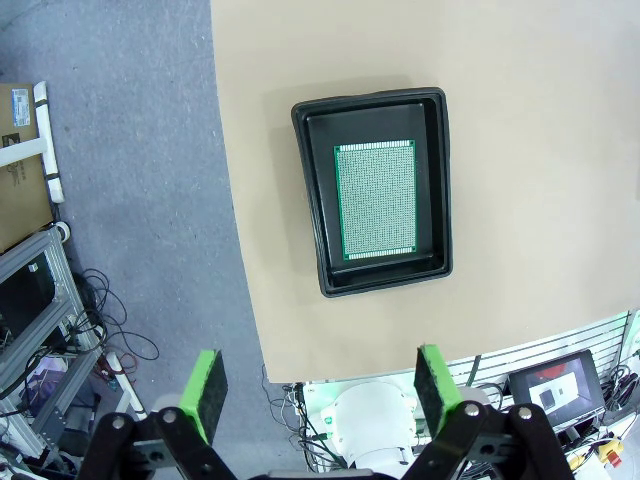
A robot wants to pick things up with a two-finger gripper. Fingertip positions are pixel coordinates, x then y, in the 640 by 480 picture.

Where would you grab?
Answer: [[289, 220], [342, 221]]

